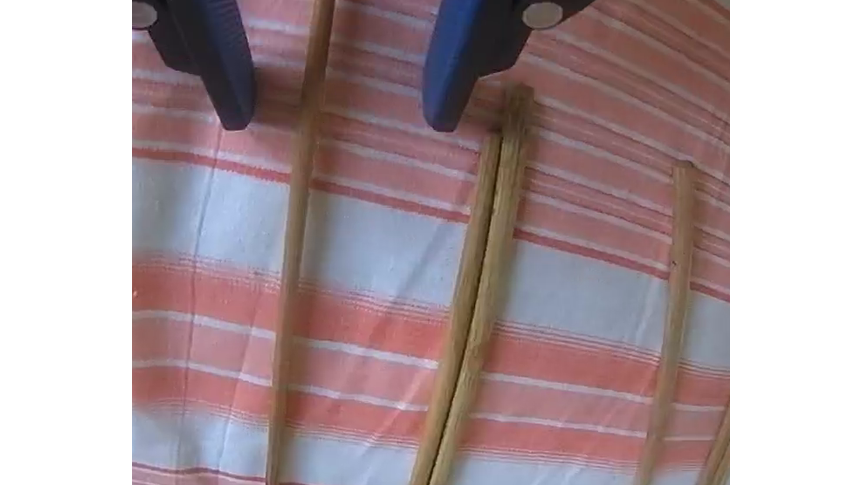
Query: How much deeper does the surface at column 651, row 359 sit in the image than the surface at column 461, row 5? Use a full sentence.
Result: In this image, the surface at column 651, row 359 is behind the surface at column 461, row 5 by roughly 92 mm.
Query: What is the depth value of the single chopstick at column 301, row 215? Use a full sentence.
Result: The range from the camera to the single chopstick at column 301, row 215 is 132 mm.
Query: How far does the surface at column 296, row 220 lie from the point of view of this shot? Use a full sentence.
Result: Measured from the camera, the surface at column 296, row 220 is 132 mm away.
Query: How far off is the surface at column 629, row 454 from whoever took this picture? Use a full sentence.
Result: Along the camera's viewing axis, the surface at column 629, row 454 is 194 mm out.
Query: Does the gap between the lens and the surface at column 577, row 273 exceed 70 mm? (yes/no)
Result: Yes.
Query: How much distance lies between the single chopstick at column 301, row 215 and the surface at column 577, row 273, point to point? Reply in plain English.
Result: Straight-line distance, the single chopstick at column 301, row 215 to the surface at column 577, row 273: 80 mm.
